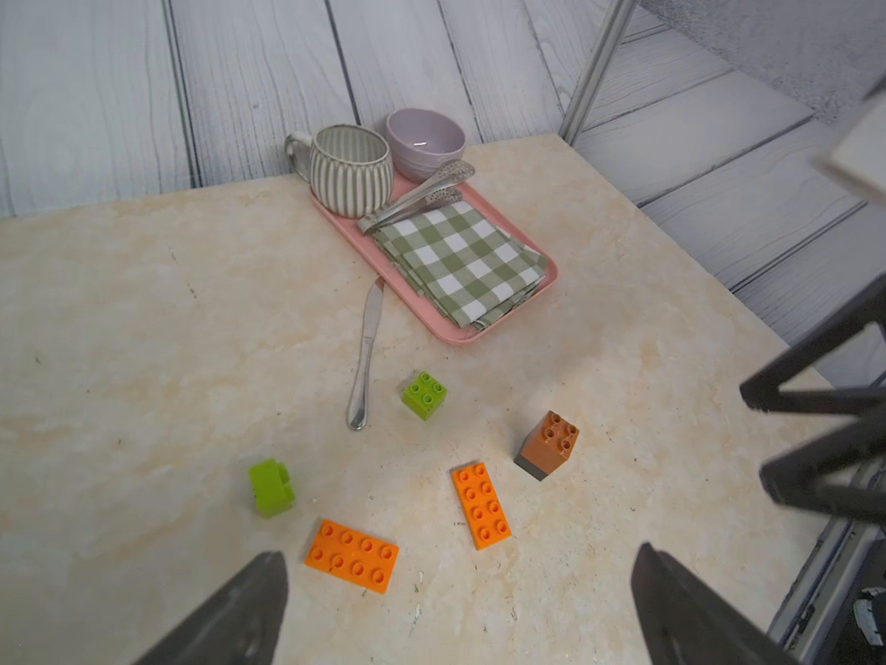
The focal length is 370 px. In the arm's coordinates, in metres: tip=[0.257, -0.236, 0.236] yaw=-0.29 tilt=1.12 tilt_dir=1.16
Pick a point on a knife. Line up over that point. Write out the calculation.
Knife: pixel (374, 301)
Where the gripper would land: (377, 616)
Offset right in the image ~ -0.035 m
Offset up in the image ~ 0.275 m
Image right, in the arm's axes = (cos(yaw), sin(yaw)) = (cos(-0.29), sin(-0.29)) = (0.958, -0.286)
Image up, in the arm's axes = (-sin(yaw), cos(yaw)) = (0.286, 0.958)
Move = offset right * image right + offset up * image up = -0.035 * (0.958, -0.286) + 0.275 * (0.286, 0.958) = (0.045, 0.273) m
Target = tip + move = (0.257, -0.236) + (0.045, 0.273) = (0.302, 0.037) m
Length of the move = sqrt(0.045**2 + 0.273**2) = 0.277 m
Already lined up (within 0.02 m)? 0.277 >= 0.02, so no
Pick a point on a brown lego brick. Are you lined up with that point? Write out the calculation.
Brown lego brick: pixel (547, 446)
Where the gripper would land: (377, 616)
Offset right in the image ~ 0.125 m
Offset up in the image ~ 0.110 m
Image right, in the arm's axes = (cos(yaw), sin(yaw)) = (cos(-0.29), sin(-0.29)) = (0.958, -0.286)
Image up, in the arm's axes = (-sin(yaw), cos(yaw)) = (0.286, 0.958)
Move = offset right * image right + offset up * image up = 0.125 * (0.958, -0.286) + 0.110 * (0.286, 0.958) = (0.151, 0.070) m
Target = tip + move = (0.257, -0.236) + (0.151, 0.070) = (0.408, -0.166) m
Length of the move = sqrt(0.151**2 + 0.070**2) = 0.166 m
Lined up (within 0.02 m)? 0.166 >= 0.02, so no
